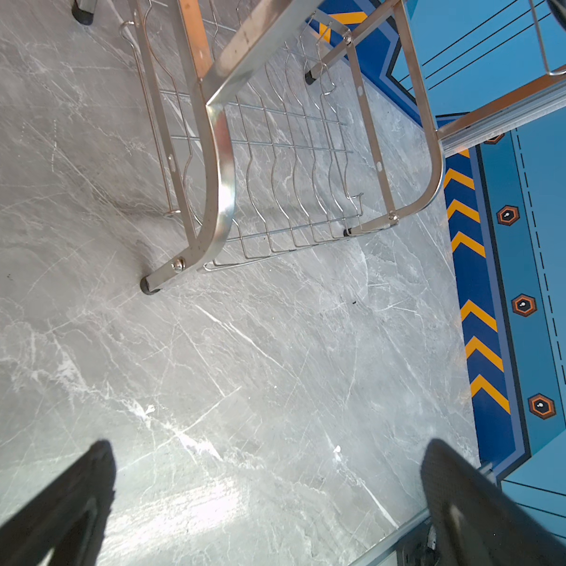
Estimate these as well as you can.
In the photo, the dish rack at 249,126 is found to the left of the gripper.
Counting only the direction the gripper points, the dish rack at 249,126 is ahead of the jaw tips by thirty-six centimetres.
